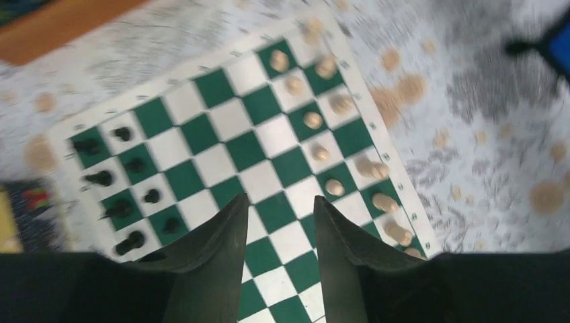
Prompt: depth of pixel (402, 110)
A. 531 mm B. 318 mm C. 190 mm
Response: B

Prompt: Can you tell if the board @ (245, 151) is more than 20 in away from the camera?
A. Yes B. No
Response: B

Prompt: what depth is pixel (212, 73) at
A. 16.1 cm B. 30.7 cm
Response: B

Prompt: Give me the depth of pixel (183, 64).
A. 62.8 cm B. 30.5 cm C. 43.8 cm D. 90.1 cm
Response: B

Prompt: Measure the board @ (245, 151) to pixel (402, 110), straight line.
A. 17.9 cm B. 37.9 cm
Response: A

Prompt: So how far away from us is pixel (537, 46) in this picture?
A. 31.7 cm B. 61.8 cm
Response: A

